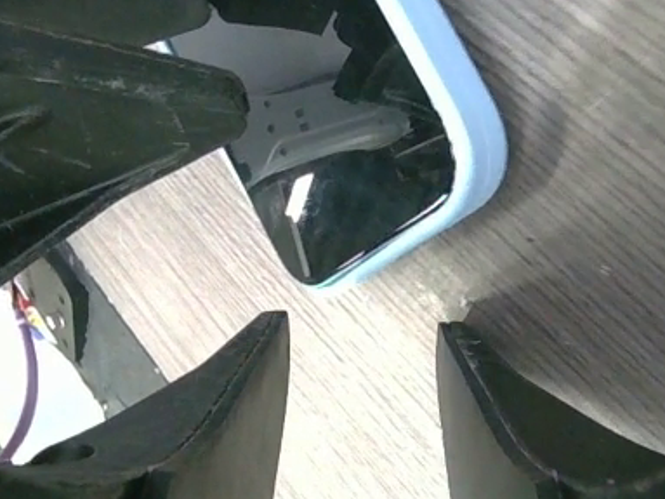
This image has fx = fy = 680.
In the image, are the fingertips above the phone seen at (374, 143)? no
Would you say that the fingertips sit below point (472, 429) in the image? no
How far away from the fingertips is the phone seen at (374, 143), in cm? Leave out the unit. 4.3
